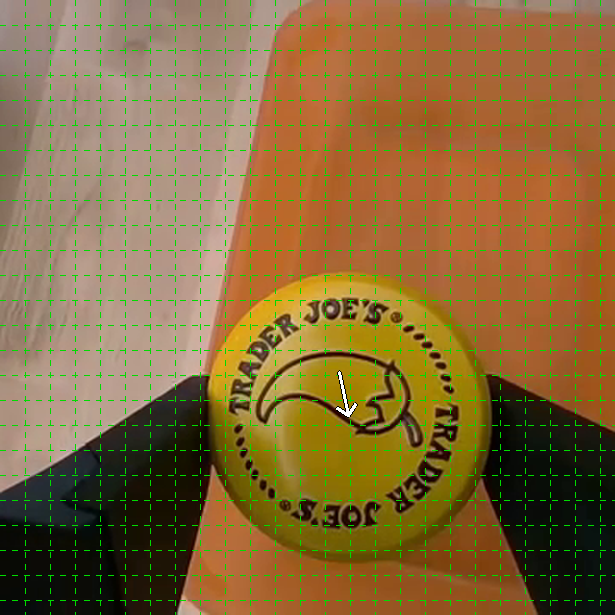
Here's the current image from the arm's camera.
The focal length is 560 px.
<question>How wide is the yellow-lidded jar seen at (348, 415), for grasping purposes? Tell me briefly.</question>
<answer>Edge to edge, the yellow-lidded jar seen at (348, 415) spans 46 millimetres.</answer>
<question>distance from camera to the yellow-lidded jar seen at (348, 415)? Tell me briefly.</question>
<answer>Along the camera's viewing axis, the yellow-lidded jar seen at (348, 415) is 89 millimetres out.</answer>
